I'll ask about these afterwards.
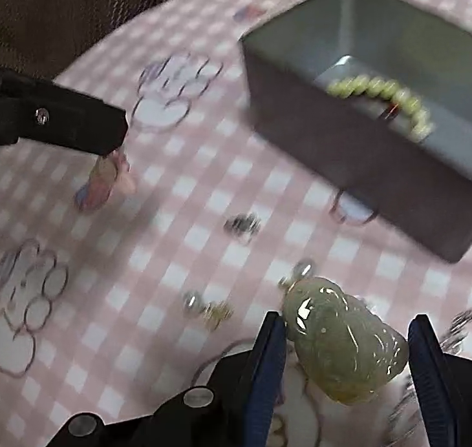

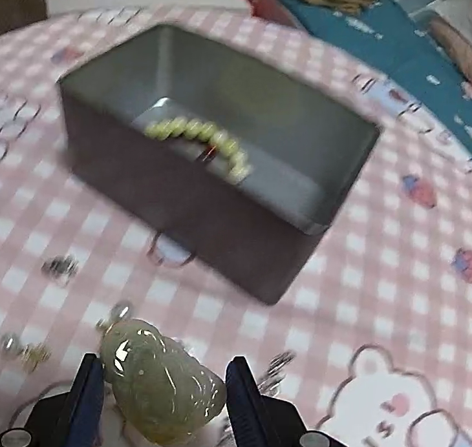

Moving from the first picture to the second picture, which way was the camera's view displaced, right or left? right
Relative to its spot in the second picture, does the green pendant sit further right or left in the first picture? right
